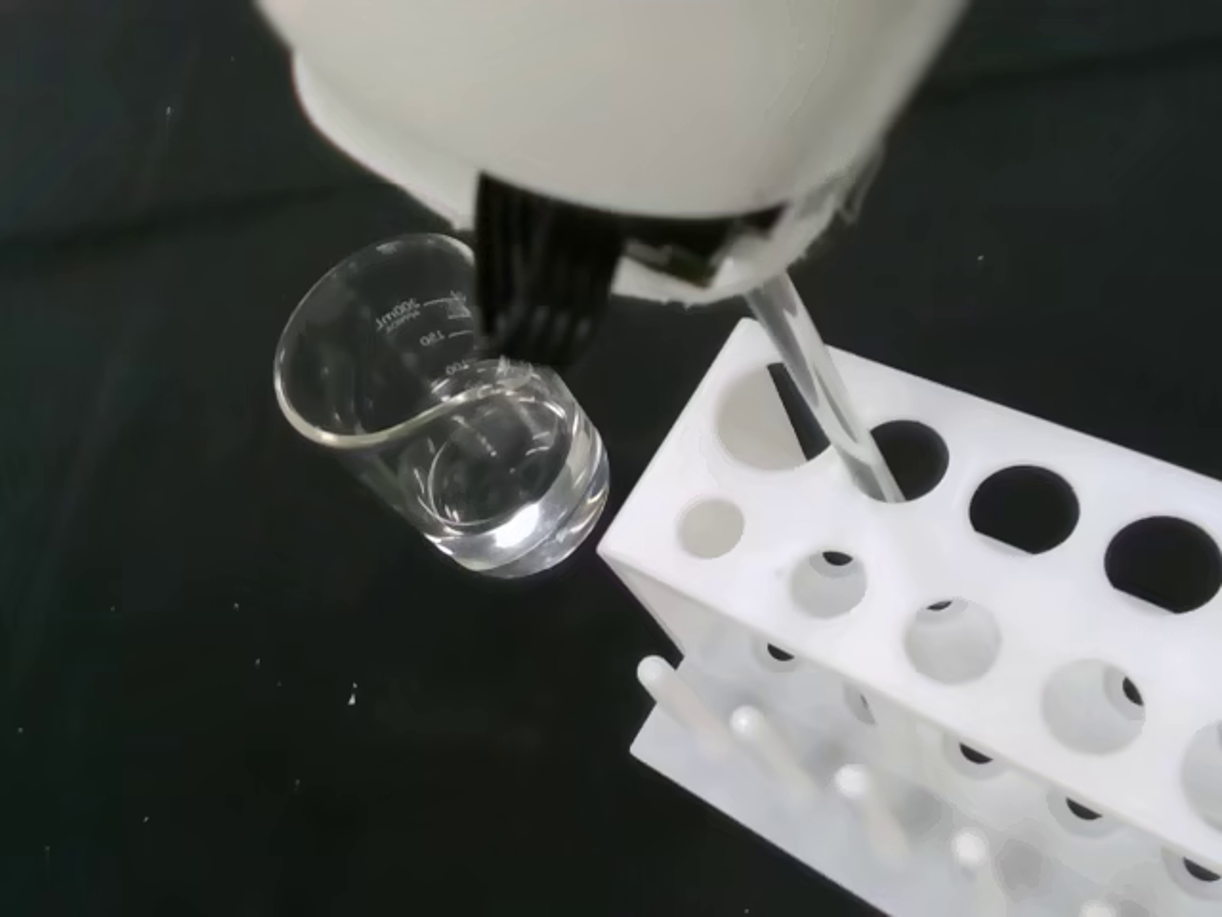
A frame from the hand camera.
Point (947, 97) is 0.0 cm above the tabletop.
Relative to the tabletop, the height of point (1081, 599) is 8.9 cm.
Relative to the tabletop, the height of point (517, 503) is 3.6 cm.
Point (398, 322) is 7.1 cm above the tabletop.
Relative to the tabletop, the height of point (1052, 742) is 8.8 cm.
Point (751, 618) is 8.8 cm above the tabletop.
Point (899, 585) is 8.8 cm above the tabletop.
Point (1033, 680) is 8.8 cm above the tabletop.
